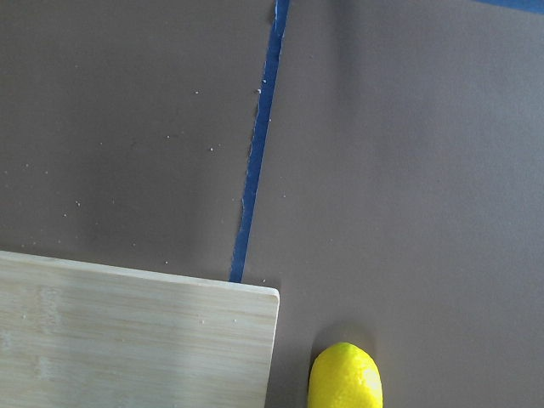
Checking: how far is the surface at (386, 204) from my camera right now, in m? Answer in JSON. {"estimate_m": 0.31}
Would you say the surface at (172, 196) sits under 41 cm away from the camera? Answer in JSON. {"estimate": true}
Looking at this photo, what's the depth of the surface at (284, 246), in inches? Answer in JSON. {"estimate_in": 12}
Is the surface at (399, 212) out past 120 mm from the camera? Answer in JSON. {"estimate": true}
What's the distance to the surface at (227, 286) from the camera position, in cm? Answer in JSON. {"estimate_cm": 30}
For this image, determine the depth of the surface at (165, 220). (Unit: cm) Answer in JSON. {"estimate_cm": 31}
